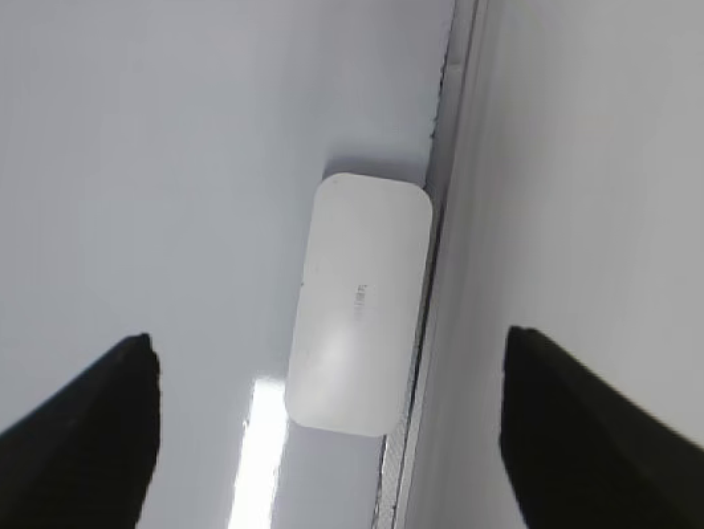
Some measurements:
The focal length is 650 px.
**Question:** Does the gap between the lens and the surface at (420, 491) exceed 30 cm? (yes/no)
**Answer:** yes

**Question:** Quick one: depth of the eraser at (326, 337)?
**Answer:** about 35.7 cm

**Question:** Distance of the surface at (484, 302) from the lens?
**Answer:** about 36.6 cm

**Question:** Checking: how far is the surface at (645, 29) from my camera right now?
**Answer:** about 36.0 cm

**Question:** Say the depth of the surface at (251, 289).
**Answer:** about 36.1 cm

